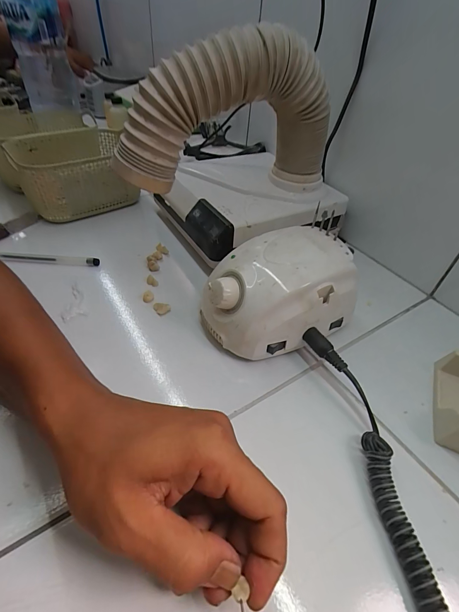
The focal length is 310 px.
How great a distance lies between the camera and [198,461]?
15.9 cm

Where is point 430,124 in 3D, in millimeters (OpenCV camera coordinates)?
(283, -255, 436)

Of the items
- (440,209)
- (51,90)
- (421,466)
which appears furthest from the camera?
(51,90)

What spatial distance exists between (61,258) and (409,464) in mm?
413

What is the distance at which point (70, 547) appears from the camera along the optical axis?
7.28 inches

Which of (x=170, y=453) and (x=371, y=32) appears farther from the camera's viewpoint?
(x=371, y=32)

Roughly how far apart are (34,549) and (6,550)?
1.6 cm

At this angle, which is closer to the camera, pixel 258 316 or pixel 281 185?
pixel 258 316

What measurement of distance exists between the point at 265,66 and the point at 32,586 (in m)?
0.398

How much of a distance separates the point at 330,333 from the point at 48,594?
0.282 metres

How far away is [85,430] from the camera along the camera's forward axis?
0.172m

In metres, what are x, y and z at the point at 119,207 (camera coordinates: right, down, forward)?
(-0.175, -0.156, 0.490)

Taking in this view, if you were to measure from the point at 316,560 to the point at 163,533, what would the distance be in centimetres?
10.9

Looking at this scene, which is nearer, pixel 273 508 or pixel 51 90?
pixel 273 508

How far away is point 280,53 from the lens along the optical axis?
0.265 meters

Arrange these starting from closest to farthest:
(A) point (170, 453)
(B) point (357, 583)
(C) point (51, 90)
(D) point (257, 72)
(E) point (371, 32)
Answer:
(A) point (170, 453)
(B) point (357, 583)
(D) point (257, 72)
(E) point (371, 32)
(C) point (51, 90)

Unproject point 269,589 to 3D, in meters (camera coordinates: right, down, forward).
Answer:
(0.020, 0.142, 0.155)

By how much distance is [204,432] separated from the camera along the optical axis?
0.542 feet

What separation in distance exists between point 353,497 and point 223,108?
0.342 meters

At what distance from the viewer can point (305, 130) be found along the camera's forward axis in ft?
1.134

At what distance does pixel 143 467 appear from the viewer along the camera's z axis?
0.512 feet

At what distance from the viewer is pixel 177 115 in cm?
28.4

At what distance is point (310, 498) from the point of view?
21.8 cm
